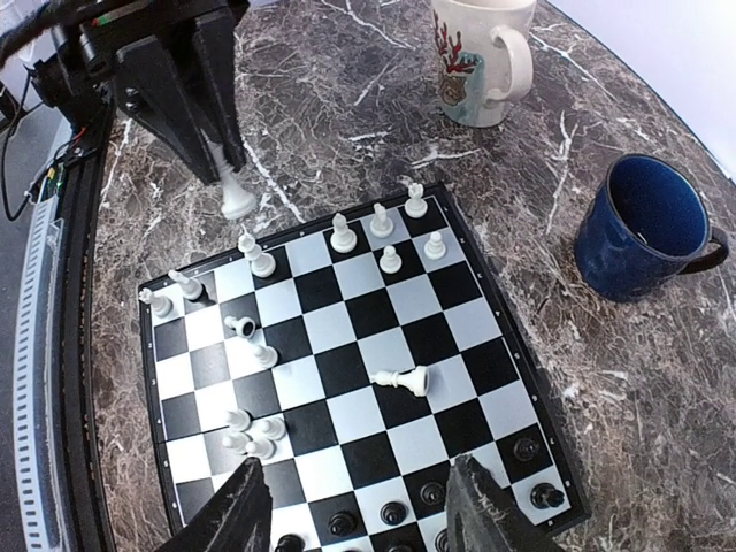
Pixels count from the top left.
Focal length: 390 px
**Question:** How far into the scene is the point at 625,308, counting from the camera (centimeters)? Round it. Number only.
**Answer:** 27

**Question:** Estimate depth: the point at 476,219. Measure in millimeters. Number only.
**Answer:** 319

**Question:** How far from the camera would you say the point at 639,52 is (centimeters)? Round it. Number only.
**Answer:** 39

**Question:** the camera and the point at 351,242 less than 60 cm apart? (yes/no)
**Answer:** yes

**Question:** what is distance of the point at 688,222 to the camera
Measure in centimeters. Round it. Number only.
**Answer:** 22

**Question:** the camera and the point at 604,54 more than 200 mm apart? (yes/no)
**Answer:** yes

